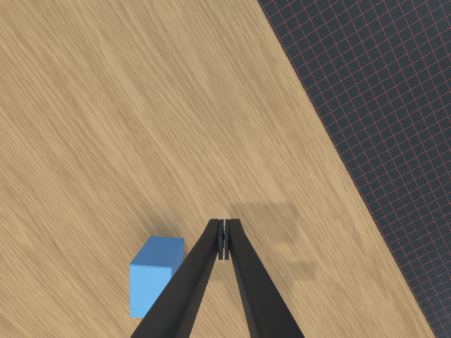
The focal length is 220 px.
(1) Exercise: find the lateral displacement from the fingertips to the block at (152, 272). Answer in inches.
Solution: Left: 2.4 inches.
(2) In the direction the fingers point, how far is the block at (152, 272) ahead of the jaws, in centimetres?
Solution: 3.4 centimetres.
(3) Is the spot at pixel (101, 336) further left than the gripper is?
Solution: Yes.
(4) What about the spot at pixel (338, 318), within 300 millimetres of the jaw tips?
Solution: Yes.
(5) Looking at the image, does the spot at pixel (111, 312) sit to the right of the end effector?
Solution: No.
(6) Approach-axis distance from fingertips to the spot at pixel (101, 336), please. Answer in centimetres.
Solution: 8.6 centimetres.
